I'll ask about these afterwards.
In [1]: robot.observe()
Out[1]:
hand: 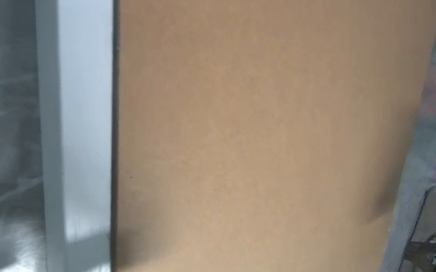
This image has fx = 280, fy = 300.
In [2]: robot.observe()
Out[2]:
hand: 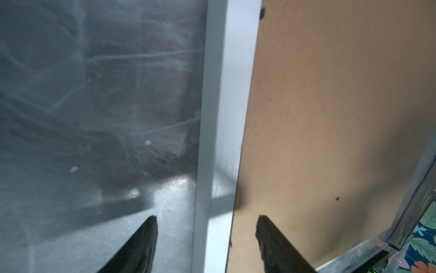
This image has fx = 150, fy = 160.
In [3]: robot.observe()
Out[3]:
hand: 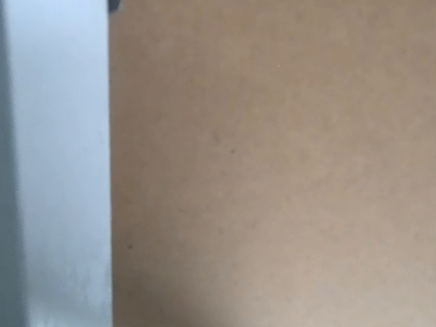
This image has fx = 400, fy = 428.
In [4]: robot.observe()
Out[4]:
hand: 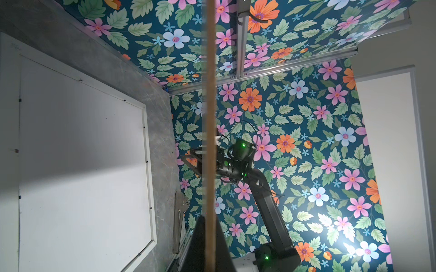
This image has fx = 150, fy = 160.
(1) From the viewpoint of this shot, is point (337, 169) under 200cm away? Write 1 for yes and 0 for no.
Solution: 1
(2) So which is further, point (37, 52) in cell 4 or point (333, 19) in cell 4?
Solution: point (333, 19) in cell 4
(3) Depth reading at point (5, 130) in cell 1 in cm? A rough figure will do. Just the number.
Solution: 8
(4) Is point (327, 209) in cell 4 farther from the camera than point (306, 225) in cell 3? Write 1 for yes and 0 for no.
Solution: 1
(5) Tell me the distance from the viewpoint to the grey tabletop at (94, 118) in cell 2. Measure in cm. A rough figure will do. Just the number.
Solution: 8
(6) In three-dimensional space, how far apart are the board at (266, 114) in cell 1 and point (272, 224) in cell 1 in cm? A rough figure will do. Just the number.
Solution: 6
